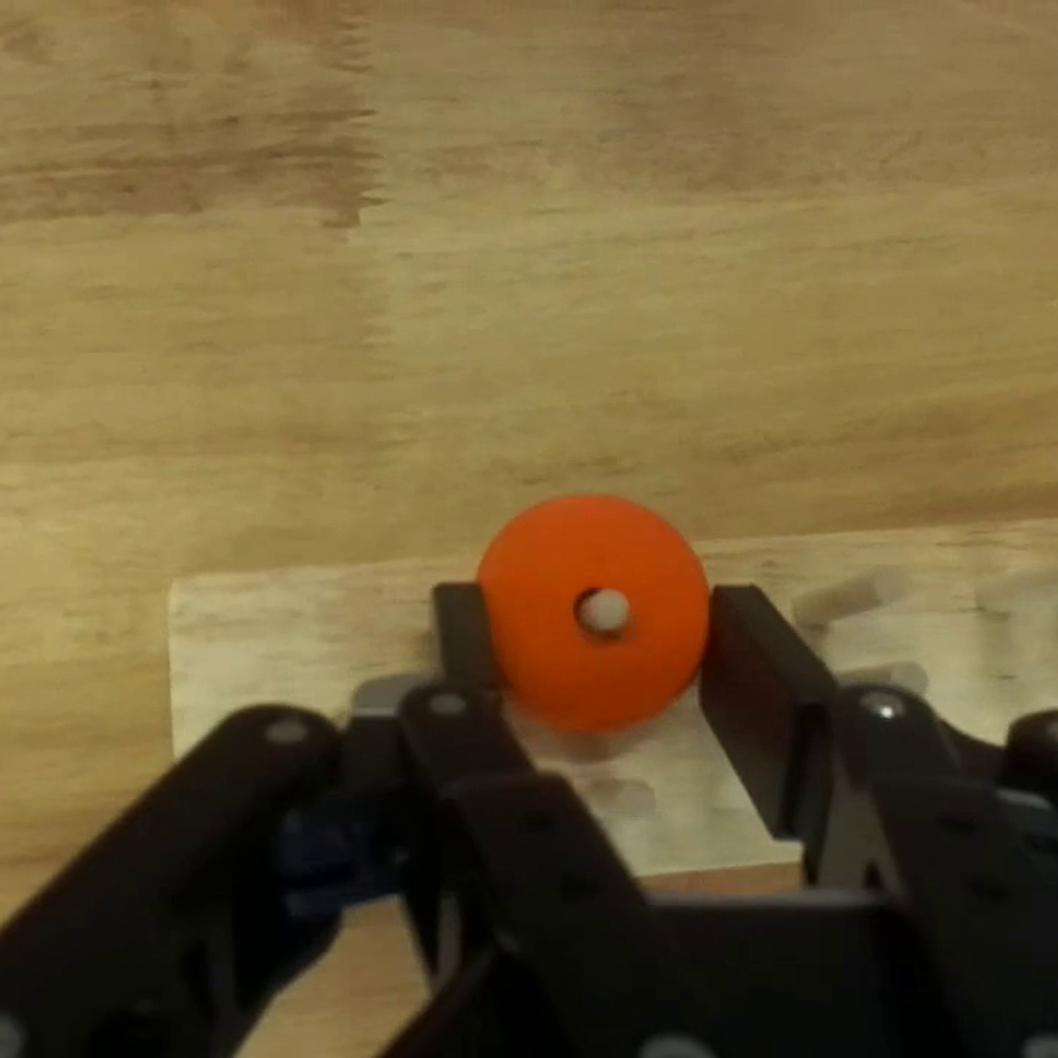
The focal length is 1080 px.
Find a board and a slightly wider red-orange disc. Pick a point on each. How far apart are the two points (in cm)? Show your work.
Board: at (282, 634), depth ≈ 17.0 cm
Slightly wider red-orange disc: at (582, 545), depth ≈ 15.9 cm
Offset across the image ≈ 4.7 cm
Depth offset = 17.0 - 15.9 = 1.1 cm
Straight-line distance = √(offset across the image² + depth offset²) = √(4.7² + 1.1²) = 4.8 cm
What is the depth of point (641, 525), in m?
0.159
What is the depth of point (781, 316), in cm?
20.7
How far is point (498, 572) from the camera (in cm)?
15.9
